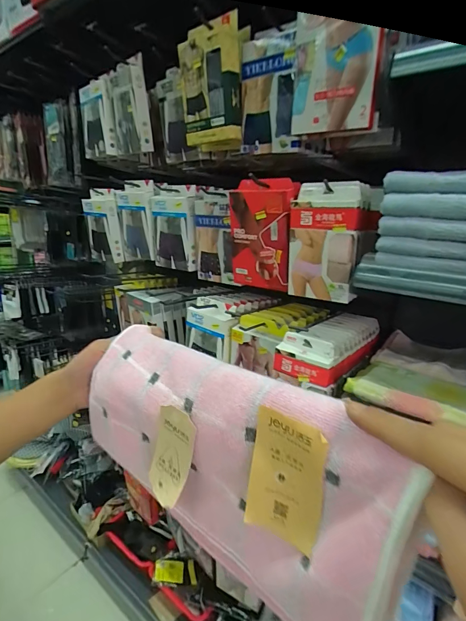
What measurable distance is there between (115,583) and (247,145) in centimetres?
172.5

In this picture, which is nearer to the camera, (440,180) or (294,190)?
(440,180)

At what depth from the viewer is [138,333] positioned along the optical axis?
38.4cm

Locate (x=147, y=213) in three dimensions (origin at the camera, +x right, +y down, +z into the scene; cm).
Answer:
(-22.8, -25.9, 87.2)

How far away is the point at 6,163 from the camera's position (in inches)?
50.64

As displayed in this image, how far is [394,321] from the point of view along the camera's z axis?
35.03 inches

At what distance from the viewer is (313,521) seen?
0.209 m

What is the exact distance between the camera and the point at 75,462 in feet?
5.534

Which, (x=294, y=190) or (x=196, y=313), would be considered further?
(x=196, y=313)

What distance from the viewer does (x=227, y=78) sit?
60.5 cm

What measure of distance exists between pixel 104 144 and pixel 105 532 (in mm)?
1488

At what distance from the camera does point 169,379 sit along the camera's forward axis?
0.301 meters

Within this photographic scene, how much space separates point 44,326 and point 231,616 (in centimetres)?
167.7

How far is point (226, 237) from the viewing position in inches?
29.15

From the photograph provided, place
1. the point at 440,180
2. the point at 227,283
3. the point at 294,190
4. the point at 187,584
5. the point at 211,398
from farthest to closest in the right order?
the point at 187,584
the point at 227,283
the point at 294,190
the point at 440,180
the point at 211,398

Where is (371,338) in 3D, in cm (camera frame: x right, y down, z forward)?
(32.4, 6.6, 76.6)

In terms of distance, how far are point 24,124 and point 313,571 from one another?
148.4 cm

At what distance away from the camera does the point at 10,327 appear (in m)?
1.821

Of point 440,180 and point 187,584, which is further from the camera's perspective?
point 187,584

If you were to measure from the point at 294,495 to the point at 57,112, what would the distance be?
1239mm

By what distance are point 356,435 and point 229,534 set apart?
0.531 feet

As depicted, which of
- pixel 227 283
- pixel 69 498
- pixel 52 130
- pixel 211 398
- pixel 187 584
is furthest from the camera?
pixel 69 498

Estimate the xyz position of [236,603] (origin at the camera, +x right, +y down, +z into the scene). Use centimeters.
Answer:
(1.0, 96.5, 107.6)
